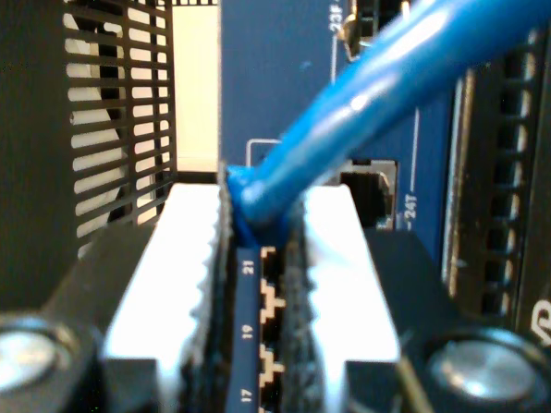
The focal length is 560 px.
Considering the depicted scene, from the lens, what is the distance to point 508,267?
98 millimetres

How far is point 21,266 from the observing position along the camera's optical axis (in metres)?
0.311

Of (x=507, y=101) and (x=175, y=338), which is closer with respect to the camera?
(x=175, y=338)

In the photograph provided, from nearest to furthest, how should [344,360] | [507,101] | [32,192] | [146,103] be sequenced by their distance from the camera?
[344,360], [507,101], [32,192], [146,103]

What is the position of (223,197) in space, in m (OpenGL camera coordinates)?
(-0.009, 0.002, -0.100)

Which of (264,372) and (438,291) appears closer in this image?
(438,291)

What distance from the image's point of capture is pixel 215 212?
9.7 cm

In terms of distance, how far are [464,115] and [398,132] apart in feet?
0.048

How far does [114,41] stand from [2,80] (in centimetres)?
12.6

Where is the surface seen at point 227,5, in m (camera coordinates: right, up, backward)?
(-0.009, 0.038, -0.107)

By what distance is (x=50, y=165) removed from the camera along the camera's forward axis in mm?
331

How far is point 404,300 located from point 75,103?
0.321m

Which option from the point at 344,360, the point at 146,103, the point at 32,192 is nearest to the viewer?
the point at 344,360

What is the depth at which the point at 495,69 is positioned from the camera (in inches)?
3.61

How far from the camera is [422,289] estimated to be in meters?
0.077

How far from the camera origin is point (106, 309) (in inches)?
2.83

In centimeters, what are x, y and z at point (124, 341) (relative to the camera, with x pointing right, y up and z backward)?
(-1.8, -1.6, -6.6)

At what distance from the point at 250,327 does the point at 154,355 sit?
5.7 centimetres

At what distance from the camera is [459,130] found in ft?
0.318

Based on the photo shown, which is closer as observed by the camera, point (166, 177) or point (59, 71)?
point (59, 71)

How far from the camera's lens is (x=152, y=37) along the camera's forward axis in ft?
1.601

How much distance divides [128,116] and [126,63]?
0.040 metres

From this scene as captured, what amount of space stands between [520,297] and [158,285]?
63 mm
